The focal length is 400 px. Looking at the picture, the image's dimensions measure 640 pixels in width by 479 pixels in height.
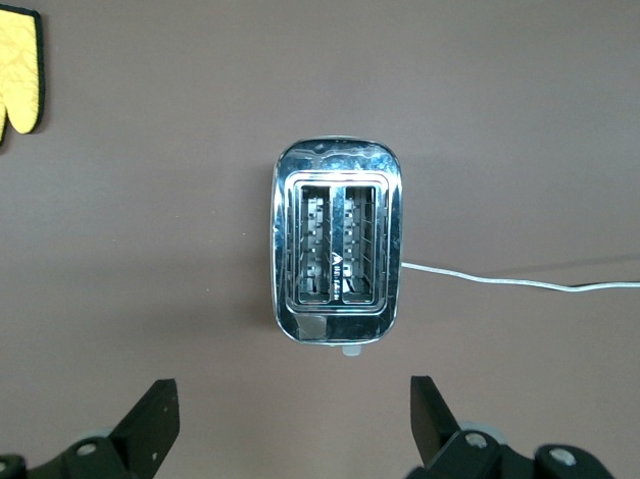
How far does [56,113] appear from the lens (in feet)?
2.015

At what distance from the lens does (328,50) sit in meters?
0.614

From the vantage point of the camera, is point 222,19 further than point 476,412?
No

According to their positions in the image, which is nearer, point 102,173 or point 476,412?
point 102,173

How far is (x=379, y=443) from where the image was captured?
0.679m

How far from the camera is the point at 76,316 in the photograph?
0.644m

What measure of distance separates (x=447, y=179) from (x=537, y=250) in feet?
0.632

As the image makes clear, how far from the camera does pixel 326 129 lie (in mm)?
626

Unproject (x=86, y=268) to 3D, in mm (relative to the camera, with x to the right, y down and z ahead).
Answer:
(-379, 47, 637)

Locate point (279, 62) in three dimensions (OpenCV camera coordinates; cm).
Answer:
(-6.4, -27.6, 61.5)

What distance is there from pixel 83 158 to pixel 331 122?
396 millimetres

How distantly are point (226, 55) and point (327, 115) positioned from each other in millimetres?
182

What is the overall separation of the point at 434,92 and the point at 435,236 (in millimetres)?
231

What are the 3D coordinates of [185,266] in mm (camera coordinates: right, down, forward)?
(-219, 44, 642)

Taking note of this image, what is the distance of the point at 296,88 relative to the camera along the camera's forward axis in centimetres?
61.9

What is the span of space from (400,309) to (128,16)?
24.82 inches

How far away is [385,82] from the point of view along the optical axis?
2.036ft

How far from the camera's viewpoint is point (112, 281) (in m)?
0.641

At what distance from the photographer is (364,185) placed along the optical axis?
461mm

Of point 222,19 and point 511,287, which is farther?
point 511,287

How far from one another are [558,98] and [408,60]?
0.821ft
